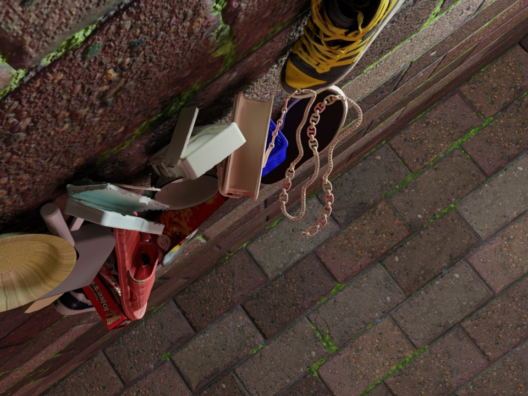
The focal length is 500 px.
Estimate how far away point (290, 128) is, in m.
1.007
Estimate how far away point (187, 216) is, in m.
0.878
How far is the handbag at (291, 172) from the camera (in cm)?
75.3
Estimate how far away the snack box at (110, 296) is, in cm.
101.5
